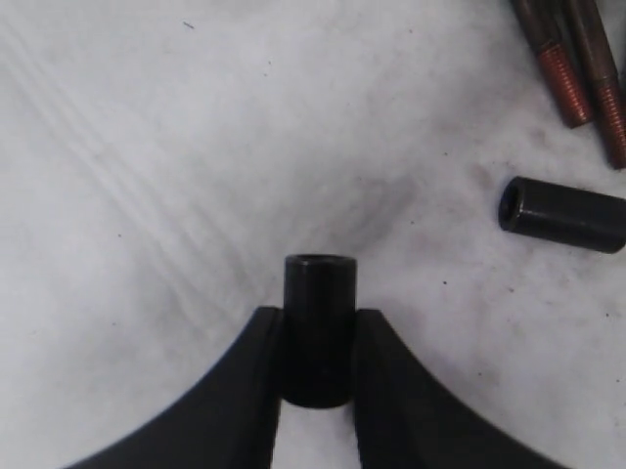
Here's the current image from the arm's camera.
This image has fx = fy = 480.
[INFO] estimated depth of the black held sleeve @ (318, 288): 11cm
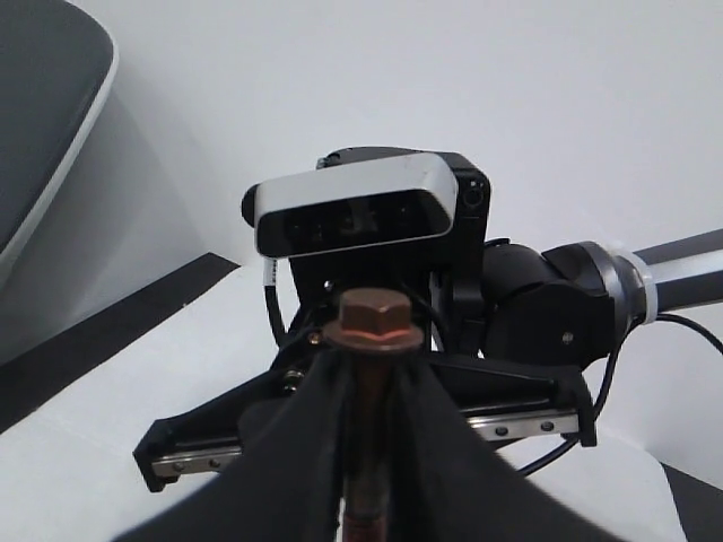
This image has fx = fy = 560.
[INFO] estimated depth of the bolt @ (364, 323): 10cm
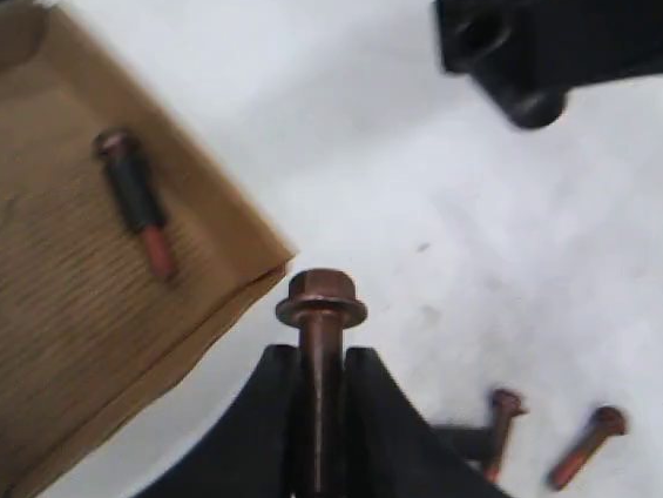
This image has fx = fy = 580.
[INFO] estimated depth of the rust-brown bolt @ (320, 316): 11cm
